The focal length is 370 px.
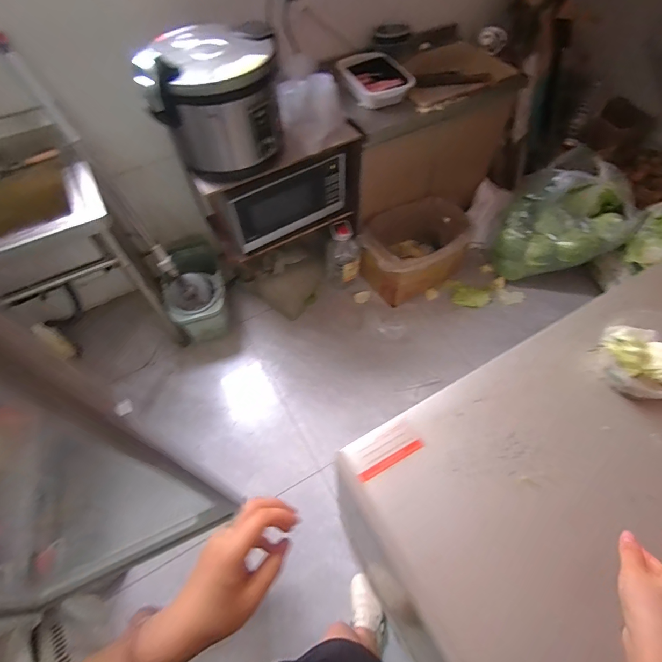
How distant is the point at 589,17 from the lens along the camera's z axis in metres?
1.89

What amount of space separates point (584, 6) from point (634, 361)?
2.25m

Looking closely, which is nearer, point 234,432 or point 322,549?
point 322,549

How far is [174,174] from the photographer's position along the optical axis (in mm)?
1677

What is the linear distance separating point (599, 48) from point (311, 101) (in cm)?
176.8

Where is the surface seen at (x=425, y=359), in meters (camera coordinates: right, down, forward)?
(0.446, 0.135, 1.733)

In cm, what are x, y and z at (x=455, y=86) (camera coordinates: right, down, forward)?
(51.9, -102.1, 153.7)

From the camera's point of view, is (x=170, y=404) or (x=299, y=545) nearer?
(x=299, y=545)

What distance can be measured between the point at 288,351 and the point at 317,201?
0.72 m

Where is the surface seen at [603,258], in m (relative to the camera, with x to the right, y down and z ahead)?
(1.233, -0.327, 1.666)

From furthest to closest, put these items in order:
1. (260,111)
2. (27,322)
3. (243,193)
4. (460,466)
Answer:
(27,322) → (243,193) → (260,111) → (460,466)

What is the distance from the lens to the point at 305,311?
189.8 centimetres

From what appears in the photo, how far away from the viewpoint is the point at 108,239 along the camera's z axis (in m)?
1.21

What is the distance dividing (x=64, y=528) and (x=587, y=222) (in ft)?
7.85

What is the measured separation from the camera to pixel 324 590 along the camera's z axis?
49.36 inches

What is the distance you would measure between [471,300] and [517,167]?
809mm

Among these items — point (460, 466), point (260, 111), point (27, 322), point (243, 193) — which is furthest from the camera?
point (27, 322)

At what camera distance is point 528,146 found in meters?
2.00

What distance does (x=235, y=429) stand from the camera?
1.61 m

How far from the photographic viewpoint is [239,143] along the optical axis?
1160 mm

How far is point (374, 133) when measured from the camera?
1.41m

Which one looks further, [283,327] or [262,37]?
[283,327]

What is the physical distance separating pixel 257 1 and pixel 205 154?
61.2cm
